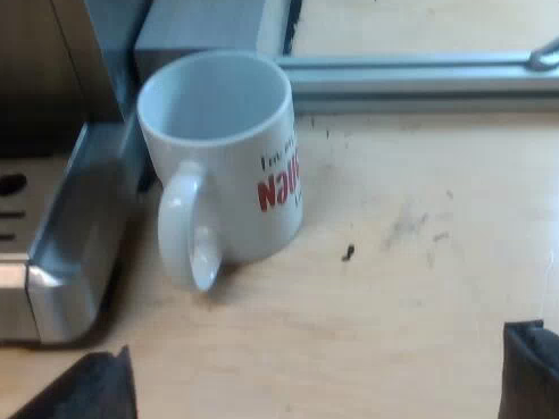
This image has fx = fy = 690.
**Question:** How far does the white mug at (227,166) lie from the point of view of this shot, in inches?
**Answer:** 13.8 inches

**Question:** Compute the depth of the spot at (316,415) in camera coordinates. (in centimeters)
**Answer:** 33.7 centimeters

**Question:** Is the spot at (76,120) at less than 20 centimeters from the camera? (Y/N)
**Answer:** N

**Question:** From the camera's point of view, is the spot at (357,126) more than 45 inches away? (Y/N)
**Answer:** N

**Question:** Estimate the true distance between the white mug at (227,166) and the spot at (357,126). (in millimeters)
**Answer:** 165 millimeters

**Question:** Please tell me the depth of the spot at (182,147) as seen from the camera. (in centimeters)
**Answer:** 34.5 centimeters

